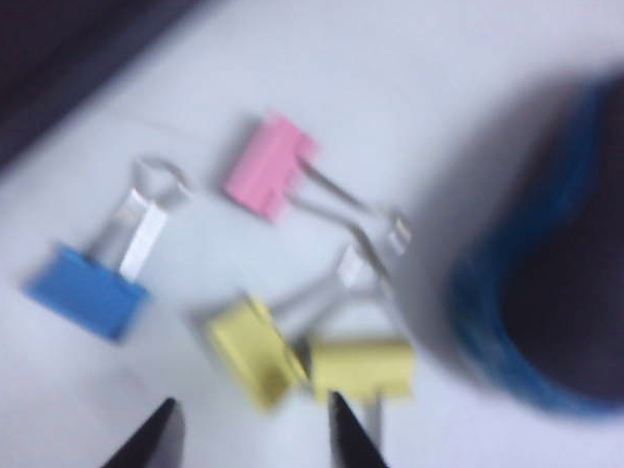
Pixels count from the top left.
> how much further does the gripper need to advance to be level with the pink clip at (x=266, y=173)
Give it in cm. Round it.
Around 5 centimetres to go.
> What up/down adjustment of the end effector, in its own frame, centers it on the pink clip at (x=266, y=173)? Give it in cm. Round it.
Shift 3 centimetres up.
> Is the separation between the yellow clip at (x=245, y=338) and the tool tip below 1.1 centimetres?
Nope
